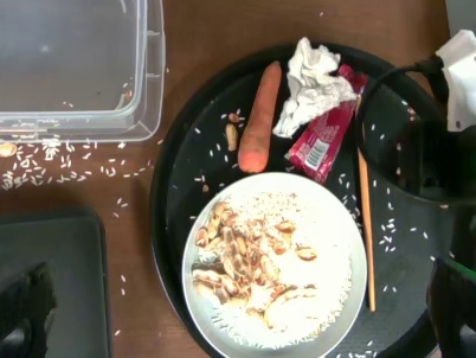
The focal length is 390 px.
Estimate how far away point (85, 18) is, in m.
0.397
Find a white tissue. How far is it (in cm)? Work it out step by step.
Location: (321, 90)
Opposite edges: (289, 86), (349, 100)
Apparent size = sqrt((349 - 289)**2 + (100 - 86)**2) = 62 px
True size ~ 6.5 cm
Distance from the camera = focal length * true size / apparent size = 390 * 6.5 / 62 = 40.9 cm
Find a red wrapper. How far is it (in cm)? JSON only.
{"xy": [313, 151], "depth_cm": 41.4}
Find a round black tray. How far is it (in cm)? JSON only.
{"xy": [392, 332], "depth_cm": 40.8}
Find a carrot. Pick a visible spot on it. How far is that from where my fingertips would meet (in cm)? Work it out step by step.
Where the fingertips would meet: pixel (240, 281), depth ~ 9.5 cm
Carrot: pixel (256, 139), depth ~ 38.5 cm
Forward = object depth - fingertip depth = 38.5 - 9.5 = 29.0 cm
Right of the fingertips ~ 1.3 cm
Down from the fingertips ~ -4.0 cm
Total distance = sqrt(forward**2 + right**2 + down**2) = sqrt(29.0**2 + 1.3**2 + (-4.0)**2) = 29.3 cm
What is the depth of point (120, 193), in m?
0.377
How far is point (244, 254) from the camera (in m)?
0.373
